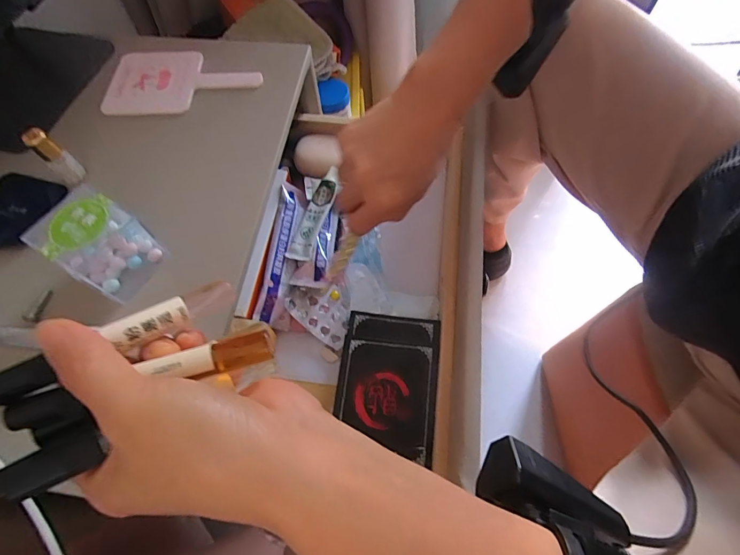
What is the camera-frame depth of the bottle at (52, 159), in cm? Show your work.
Edge pixels: (27, 130), (82, 182)
Real size across the line of sight ≈ 6.5 cm
Size in the image = √((82 − 27)² + (182 − 130)²) = 76 px
Focal length ≈ 390 px
Depth = focal length × real size ÷ size in the image = 390 × 6.5 ÷ 76 = 33.4 cm
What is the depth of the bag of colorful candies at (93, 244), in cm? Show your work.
Edge pixels: (52, 209), (149, 278)
Real size across the line of sight ≈ 8.9 cm
Size in the image = √((149 − 52)² + (278 − 209)²) = 119 px
Depth = focal length × real size ÷ size in the image = 390 × 8.9 ÷ 119 = 29.2 cm
